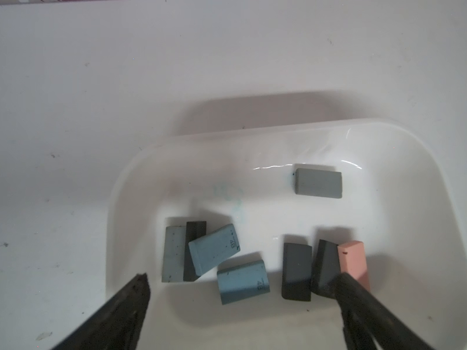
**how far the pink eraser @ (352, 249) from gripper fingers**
13.1cm

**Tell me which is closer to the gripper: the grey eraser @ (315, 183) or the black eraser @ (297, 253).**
the black eraser

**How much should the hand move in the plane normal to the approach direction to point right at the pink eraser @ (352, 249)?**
right: 10.2cm, down: 5.1cm

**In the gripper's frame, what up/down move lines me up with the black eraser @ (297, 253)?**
down: 5.8cm

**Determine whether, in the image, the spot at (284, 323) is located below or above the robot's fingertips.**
below

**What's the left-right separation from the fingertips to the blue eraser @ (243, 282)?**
right: 0.4cm

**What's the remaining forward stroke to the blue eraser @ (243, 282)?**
5.2cm

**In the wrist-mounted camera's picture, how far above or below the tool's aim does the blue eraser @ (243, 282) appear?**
down: 7.3cm

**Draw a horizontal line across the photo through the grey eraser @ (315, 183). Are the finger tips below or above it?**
below

